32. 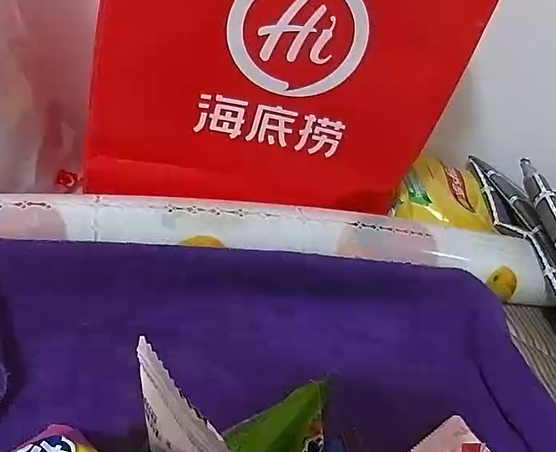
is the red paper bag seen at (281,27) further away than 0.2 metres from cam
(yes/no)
Yes
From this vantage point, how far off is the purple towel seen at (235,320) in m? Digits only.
0.276
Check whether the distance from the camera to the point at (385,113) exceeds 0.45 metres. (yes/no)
No
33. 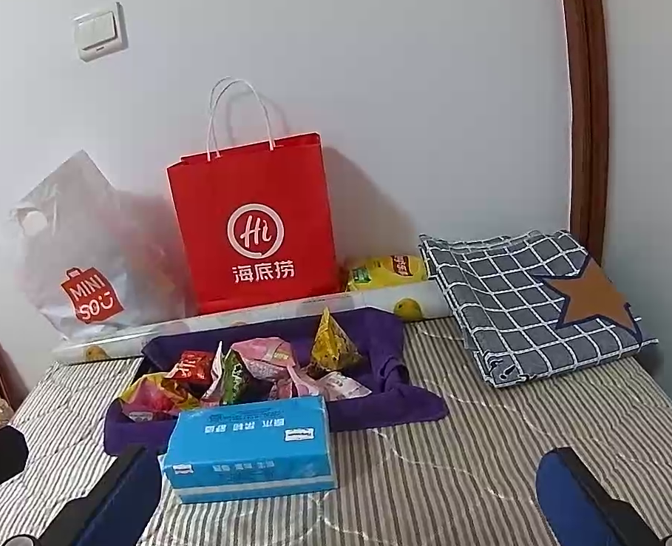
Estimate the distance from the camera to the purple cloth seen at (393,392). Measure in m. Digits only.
0.468
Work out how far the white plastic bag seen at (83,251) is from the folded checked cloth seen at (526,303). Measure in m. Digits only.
0.657
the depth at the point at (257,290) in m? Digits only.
0.708
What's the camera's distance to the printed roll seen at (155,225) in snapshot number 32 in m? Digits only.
0.267
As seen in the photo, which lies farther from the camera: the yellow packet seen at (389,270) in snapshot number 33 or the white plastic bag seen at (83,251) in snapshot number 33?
yellow packet
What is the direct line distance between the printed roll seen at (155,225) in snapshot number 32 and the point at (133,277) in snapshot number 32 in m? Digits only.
0.031
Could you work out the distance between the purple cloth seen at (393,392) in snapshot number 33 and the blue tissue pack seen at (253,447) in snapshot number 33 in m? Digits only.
0.163
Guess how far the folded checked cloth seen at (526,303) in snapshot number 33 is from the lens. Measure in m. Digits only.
0.608
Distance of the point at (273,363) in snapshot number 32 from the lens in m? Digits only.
0.261
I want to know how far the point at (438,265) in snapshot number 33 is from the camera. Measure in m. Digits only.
0.649
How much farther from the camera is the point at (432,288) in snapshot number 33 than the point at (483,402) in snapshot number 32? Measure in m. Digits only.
0.406
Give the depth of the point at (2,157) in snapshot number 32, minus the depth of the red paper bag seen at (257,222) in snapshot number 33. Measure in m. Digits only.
-0.397
